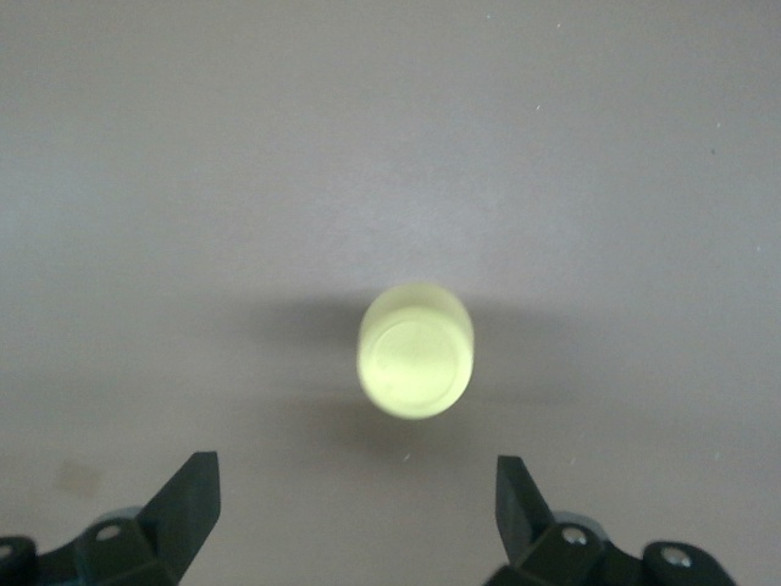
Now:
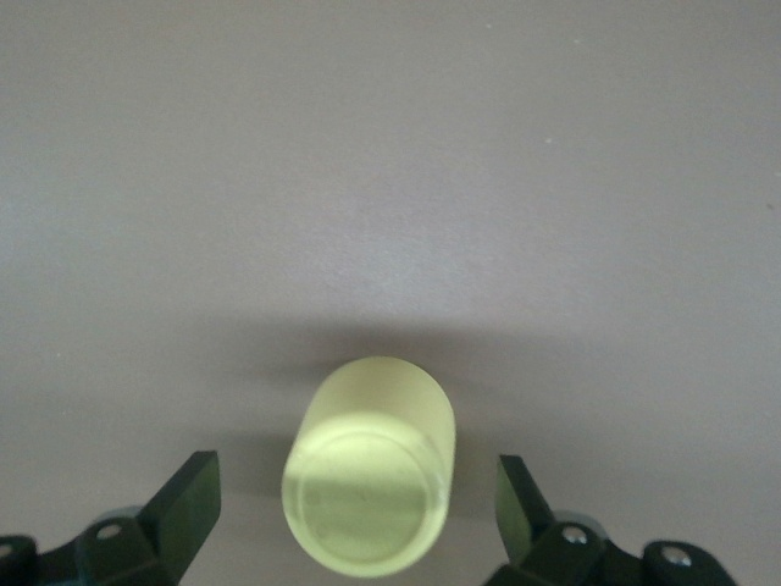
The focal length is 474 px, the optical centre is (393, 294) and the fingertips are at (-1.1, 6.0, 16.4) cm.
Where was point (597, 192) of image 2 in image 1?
[577, 147]
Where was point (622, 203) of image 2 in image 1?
[598, 154]
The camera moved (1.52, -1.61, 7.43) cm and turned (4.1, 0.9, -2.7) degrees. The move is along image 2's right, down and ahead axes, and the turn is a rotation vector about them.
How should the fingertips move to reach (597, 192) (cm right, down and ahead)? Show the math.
In image 1: (577, 147)
Lens distortion: small
Corrected for the turn = (577, 147) rotated by (-4.1, -0.9, 2.7) degrees = (571, 193)
Shift in x = 571 - 597 = -26 px
Pixels from centre = 571 - 393 = 178 px
Depth = (focal length × move right - pixels from centre × move ahead) / shift = (474 × 1.52 - 178 × 7.43) / (-26) = (720.48 - 1322.54) / (-26) = -602.06 / (-26) = 23.2 cm
Right of the camera = (x - centre x) × depth / focal length = (597 - 393) × 23.2 / 474 = 10.0 cm
Down from the camera = (y - centre y) × depth / focal length = (192 - 294) × 23.2 / 474 = -5.0 cm
From the fingertips = (right, down, depth) - fingertips = (10.0, -5.0, 23.2) - (-1.1, 6.0, 16.4) = (11.1, -11.0, 6.8) cm
Between the fingers? no
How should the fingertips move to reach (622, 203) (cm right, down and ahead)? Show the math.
In image 1: (598, 154)
Lens distortion: small
Corrected for the turn = (598, 154) rotated by (-4.1, -0.9, 2.7) degrees = (591, 200)
Shift in x = 591 - 622 = -31 px
Pixels from centre = 591 - 393 = 198 px
Depth = (focal length × move right - pixels from centre × move ahead) / shift = (474 × 1.52 - 198 × 7.43) / (-31) = (720.48 - 1471.14) / (-31) = -750.66 / (-31) = 24.2 cm
Right of the camera = (x - centre x) × depth / focal length = (622 - 393) × 24.2 / 474 = 11.7 cm
Down from the camera = (y - centre y) × depth / focal length = (203 - 294) × 24.2 / 474 = -4.6 cm
From the fingertips = (right, down, depth) - fingertips = (11.7, -4.6, 24.2) - (-1.1, 6.0, 16.4) = (12.8, -10.6, 7.8) cm
Between the fingers? no
